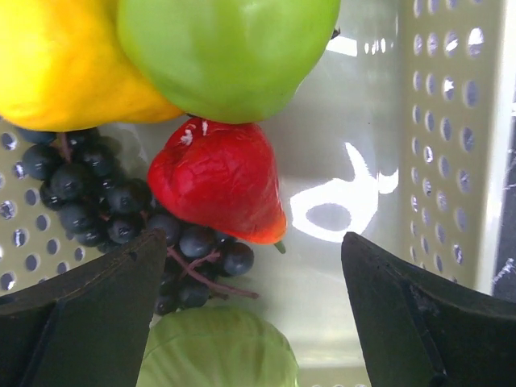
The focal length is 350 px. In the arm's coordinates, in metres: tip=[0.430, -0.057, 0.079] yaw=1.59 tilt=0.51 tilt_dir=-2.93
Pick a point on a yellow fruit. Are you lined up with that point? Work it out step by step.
Yellow fruit: pixel (48, 70)
Spot straight below the gripper: (255, 223)
Offset right in the image ≈ -0.072 m
Offset up in the image ≈ 0.068 m
Image right, in the arm's axes = (cos(yaw), sin(yaw)) = (cos(1.59), sin(1.59)) = (-0.019, 1.000)
Image up, in the arm's axes = (-sin(yaw), cos(yaw)) = (-1.000, -0.019)
Move = offset right * image right + offset up * image up = -0.072 * (-0.019, 1.000) + 0.068 * (-1.000, -0.019) = (-0.067, -0.073) m
New position = tip + move = (0.430, -0.057) + (-0.067, -0.073) = (0.363, -0.130) m
Length of the move = sqrt((-0.067)^2 + (-0.073)^2) = 0.099 m
Lined up (within 0.02 m)? 0.099 >= 0.02, so no
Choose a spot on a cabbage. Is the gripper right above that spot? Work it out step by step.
Cabbage: pixel (214, 347)
Spot straight below the gripper: (255, 223)
Offset right in the image ≈ -0.017 m
Offset up in the image ≈ -0.054 m
Image right, in the arm's axes = (cos(yaw), sin(yaw)) = (cos(1.59), sin(1.59)) = (-0.019, 1.000)
Image up, in the arm's axes = (-sin(yaw), cos(yaw)) = (-1.000, -0.019)
Move = offset right * image right + offset up * image up = -0.017 * (-0.019, 1.000) + (-0.054) * (-1.000, -0.019) = (0.054, -0.016) m
New position = tip + move = (0.430, -0.057) + (0.054, -0.016) = (0.484, -0.073) m
Length of the move = sqrt(0.054^2 + (-0.016)^2) = 0.056 m
Lined up (within 0.02 m)? 0.056 >= 0.02, so no
